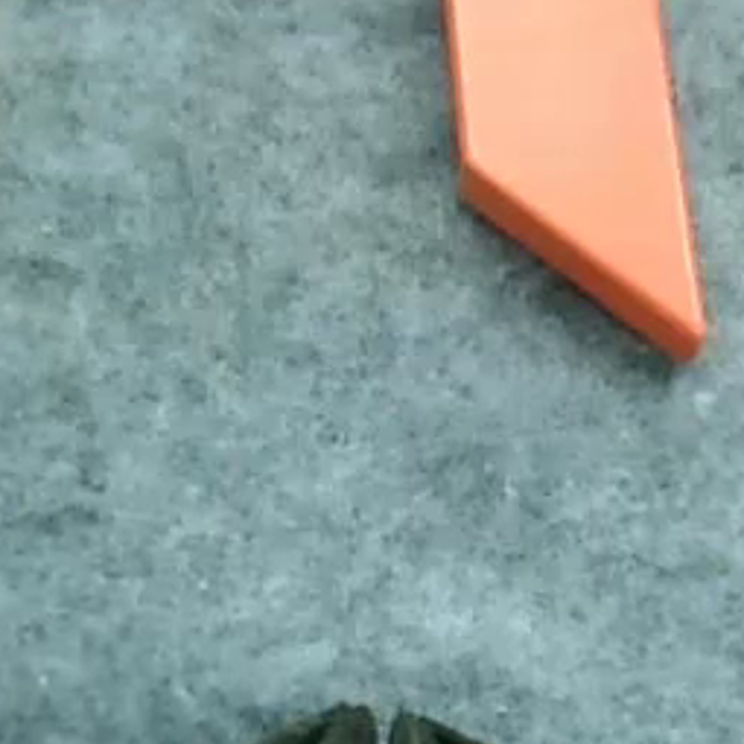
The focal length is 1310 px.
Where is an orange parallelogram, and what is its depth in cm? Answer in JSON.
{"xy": [567, 80], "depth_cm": 15.5}
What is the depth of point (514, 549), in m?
0.15
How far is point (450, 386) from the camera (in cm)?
15.4
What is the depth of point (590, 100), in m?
0.15
